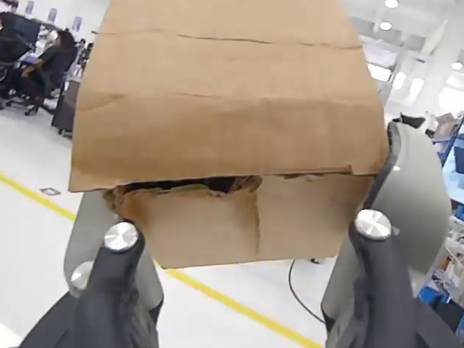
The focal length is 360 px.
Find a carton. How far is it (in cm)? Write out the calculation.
Location: (223, 116)
Opposite edges: (73, 137), (383, 117)
Apparent size = sqrt((383 - 73)^2 + (137 - 117)^2) = 311 px
Physical size: about 7.9 cm
Depth = focal length * physical size / apparent size = 360 * 7.9 / 311 = 9.1 cm
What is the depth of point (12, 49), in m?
3.988
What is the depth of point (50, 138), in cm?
390.4
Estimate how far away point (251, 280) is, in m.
2.388
